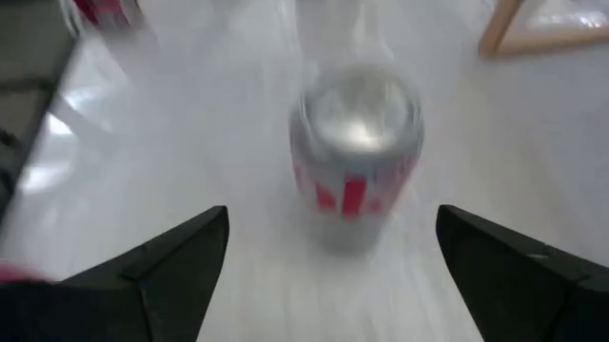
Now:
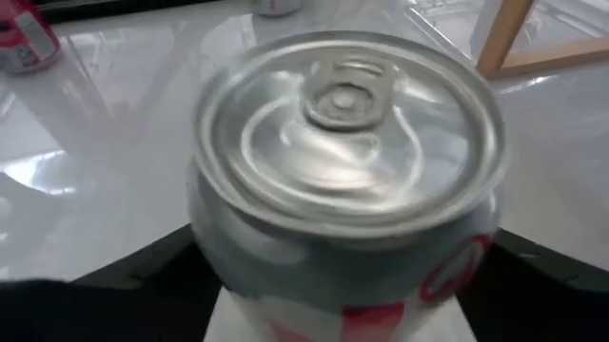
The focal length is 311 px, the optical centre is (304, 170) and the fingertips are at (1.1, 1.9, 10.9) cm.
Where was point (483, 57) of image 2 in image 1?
[483, 39]
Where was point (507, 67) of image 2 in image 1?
[503, 49]
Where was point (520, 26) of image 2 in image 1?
[511, 17]
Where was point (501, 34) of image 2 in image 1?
[498, 24]
